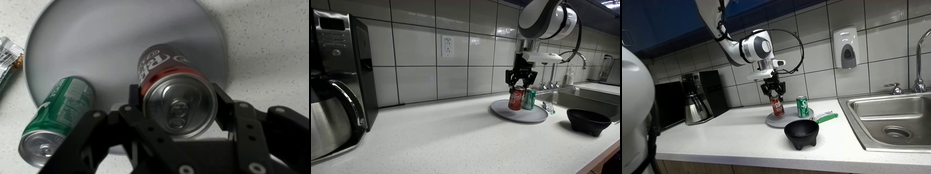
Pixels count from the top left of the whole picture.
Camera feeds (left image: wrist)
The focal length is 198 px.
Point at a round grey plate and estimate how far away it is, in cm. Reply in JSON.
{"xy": [113, 19], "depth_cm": 24.2}
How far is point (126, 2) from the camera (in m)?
0.233
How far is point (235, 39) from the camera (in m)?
0.261
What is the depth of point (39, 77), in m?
0.266
